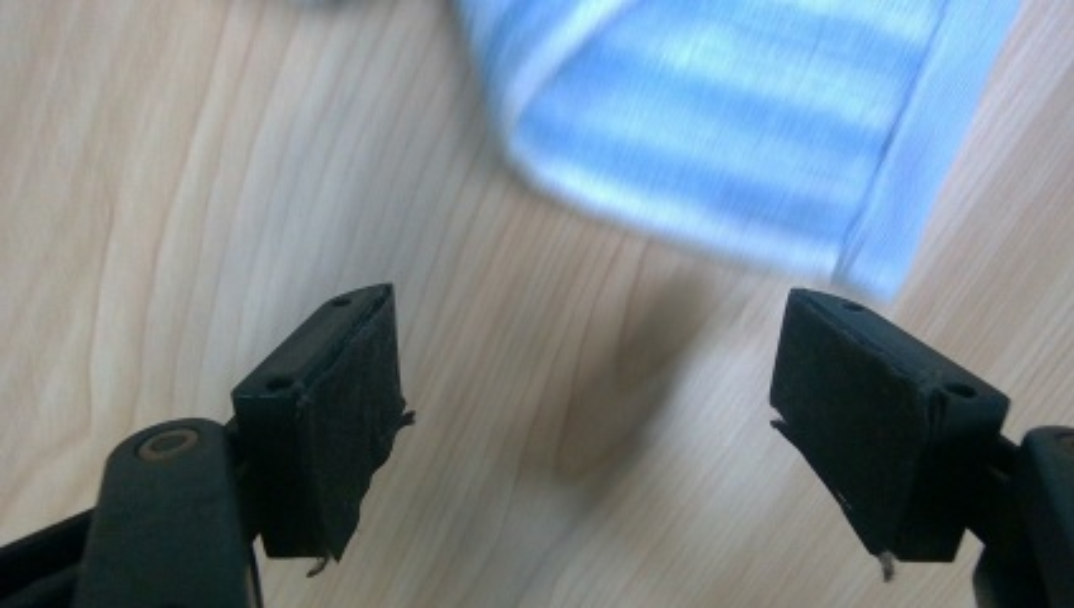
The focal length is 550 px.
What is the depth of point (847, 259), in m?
0.128
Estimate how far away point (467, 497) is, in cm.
14.8
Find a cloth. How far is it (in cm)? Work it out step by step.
Pixel: (743, 125)
Edges: (505, 149), (956, 149)
Span in pixels = 956 - 505 = 451 px
Actual span ~ 10.3 cm
Depth = focal length * actual span / span in pixels = 550 * 10.3 / 451 = 12.6 cm
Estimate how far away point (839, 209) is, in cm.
12.7
